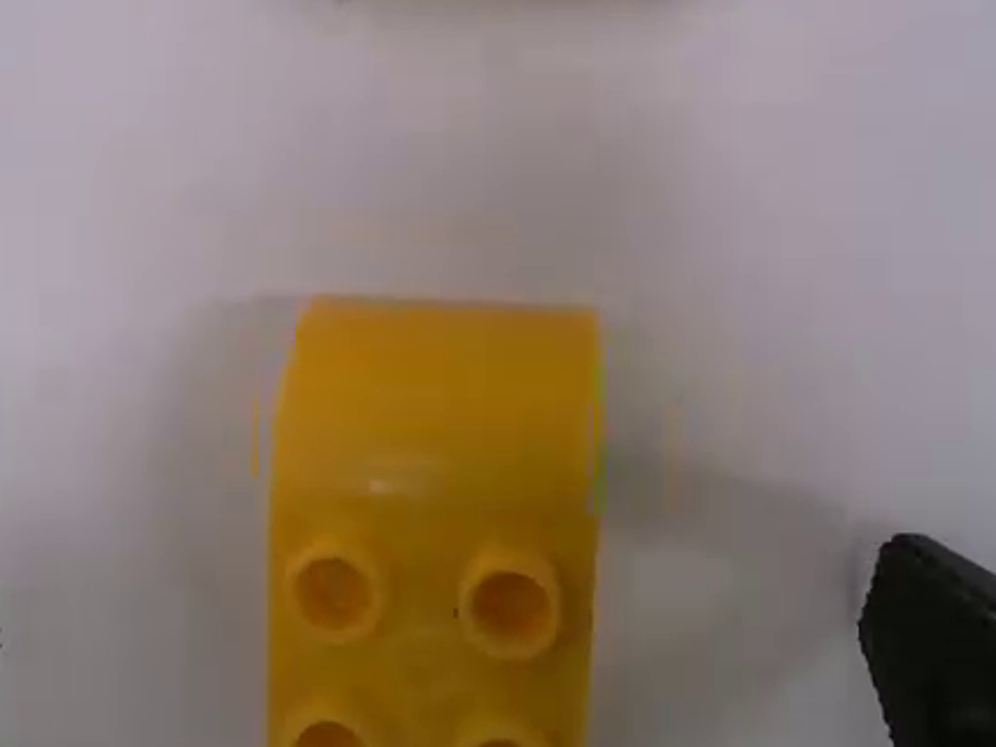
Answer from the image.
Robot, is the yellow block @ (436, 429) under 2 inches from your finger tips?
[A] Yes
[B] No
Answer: [A]
